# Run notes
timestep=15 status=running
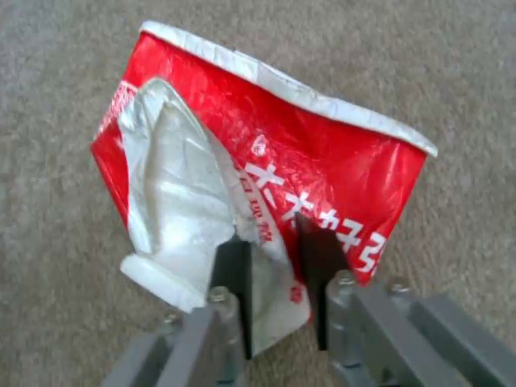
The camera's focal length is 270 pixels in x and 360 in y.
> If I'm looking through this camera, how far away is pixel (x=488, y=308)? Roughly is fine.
0.13 m
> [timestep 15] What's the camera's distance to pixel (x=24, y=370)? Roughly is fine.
0.12 m
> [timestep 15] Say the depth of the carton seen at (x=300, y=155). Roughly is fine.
0.13 m
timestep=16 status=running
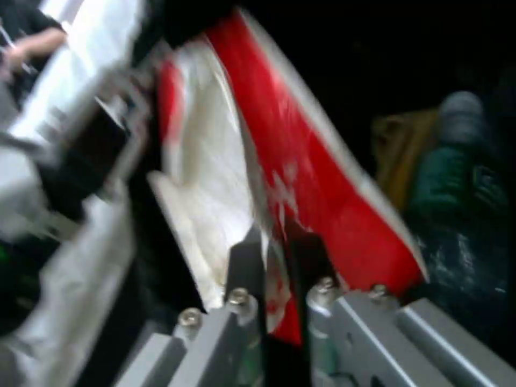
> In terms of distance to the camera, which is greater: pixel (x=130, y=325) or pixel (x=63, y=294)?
pixel (x=130, y=325)
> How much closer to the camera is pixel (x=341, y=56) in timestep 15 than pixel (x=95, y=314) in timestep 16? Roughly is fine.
0.37 m
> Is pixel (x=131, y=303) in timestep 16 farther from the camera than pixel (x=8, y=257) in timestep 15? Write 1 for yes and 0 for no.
1
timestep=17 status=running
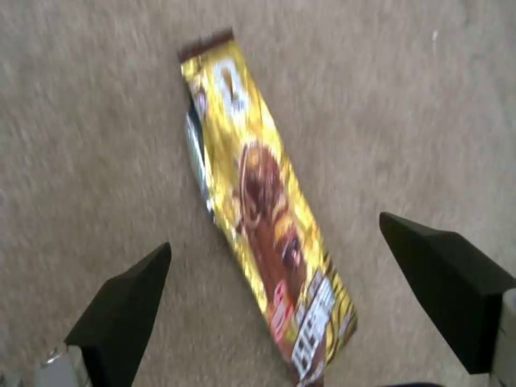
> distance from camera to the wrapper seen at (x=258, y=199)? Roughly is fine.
0.18 m
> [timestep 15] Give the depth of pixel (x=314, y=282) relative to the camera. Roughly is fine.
0.10 m
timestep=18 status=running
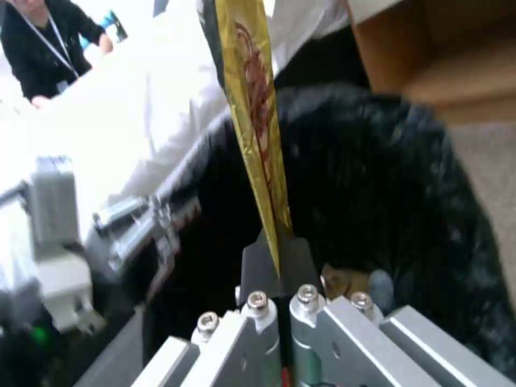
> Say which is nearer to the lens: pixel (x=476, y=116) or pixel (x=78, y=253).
pixel (x=78, y=253)
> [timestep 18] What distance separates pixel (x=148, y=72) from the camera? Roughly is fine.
0.57 m
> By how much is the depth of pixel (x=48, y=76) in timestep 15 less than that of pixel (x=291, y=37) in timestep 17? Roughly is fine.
0.08 m
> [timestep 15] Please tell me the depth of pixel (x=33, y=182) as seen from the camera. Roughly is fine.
0.14 m
